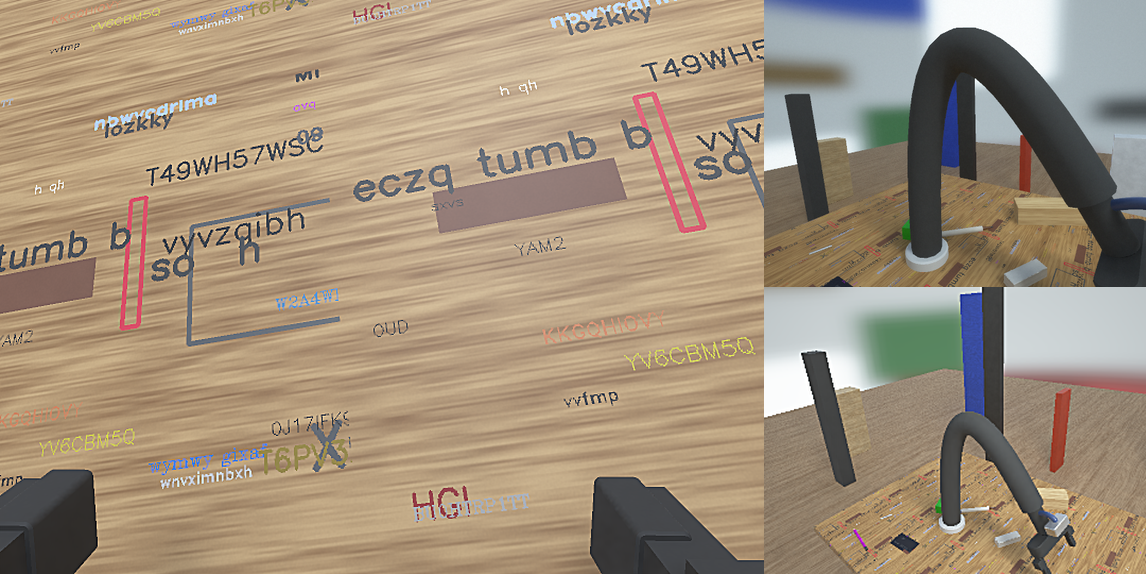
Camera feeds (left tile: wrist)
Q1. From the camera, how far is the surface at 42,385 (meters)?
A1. Close to 0.197 meters.

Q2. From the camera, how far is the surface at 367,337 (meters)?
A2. Close to 0.181 meters.

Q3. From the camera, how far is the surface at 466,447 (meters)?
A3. Close to 0.163 meters.

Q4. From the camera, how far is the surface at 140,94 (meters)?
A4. Close to 0.240 meters.

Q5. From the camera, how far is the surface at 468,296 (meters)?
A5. Close to 0.180 meters.

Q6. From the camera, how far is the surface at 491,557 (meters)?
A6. Close to 0.152 meters.

